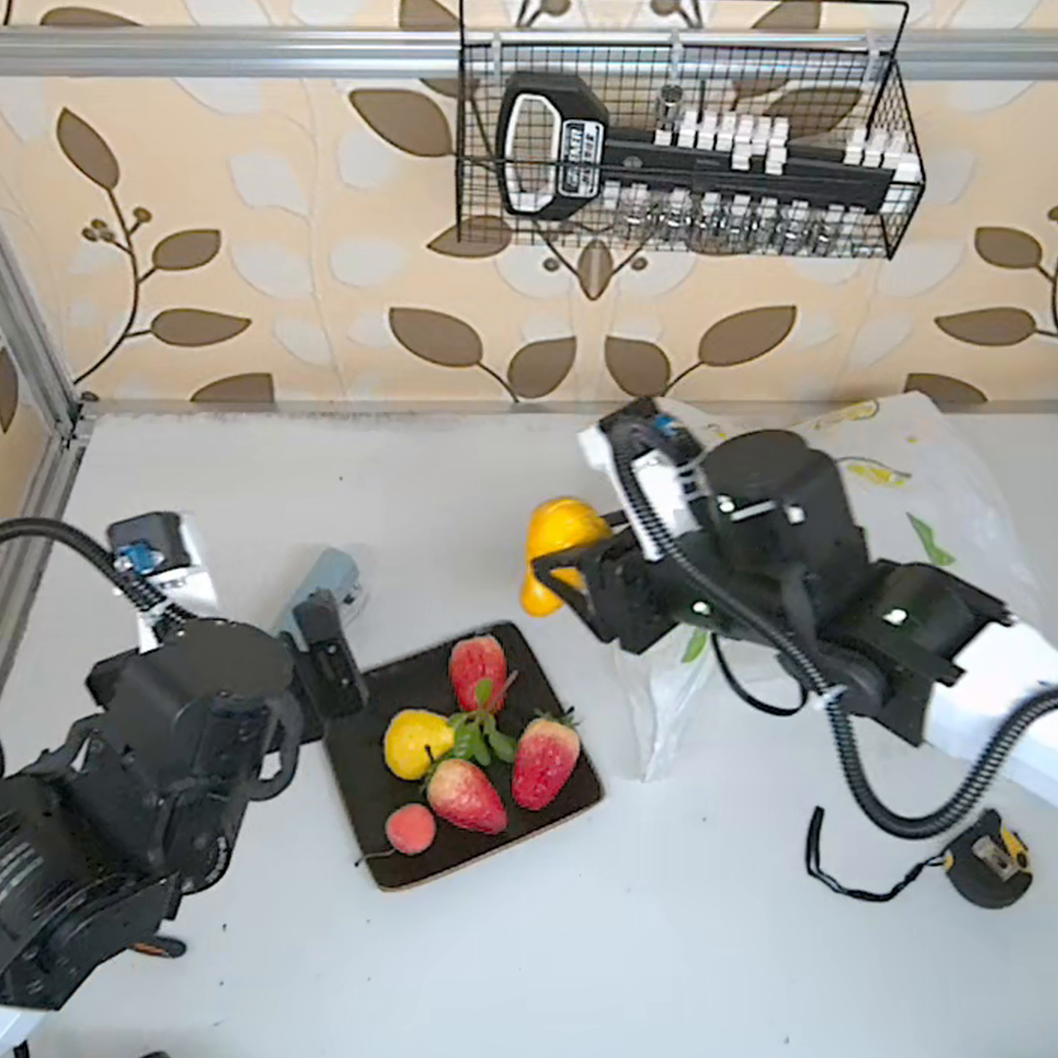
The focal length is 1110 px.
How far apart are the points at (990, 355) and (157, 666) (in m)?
1.032
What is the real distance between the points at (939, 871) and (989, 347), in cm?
57.9
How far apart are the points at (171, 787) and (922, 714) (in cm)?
35.3
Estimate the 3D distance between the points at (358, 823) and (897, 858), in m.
0.439
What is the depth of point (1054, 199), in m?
1.054
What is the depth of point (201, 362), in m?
1.220
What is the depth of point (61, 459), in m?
1.248
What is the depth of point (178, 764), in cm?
45.8
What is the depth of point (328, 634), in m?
0.603
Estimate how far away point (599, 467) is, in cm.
67.1
